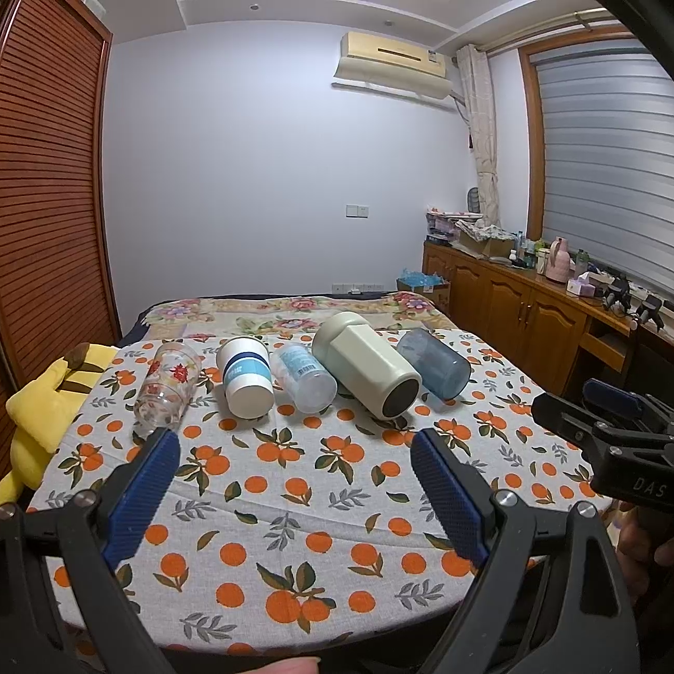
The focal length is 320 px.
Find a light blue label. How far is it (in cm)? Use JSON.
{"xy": [246, 366], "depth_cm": 35.6}
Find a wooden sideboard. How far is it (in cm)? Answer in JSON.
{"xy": [562, 338], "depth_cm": 111.3}
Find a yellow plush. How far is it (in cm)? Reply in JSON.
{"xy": [44, 408], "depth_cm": 43.9}
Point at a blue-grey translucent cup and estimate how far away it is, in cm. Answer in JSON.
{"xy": [444, 370], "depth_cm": 37.4}
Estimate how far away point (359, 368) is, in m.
0.356
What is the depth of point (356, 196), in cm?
217.0
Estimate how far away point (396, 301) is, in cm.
156.3
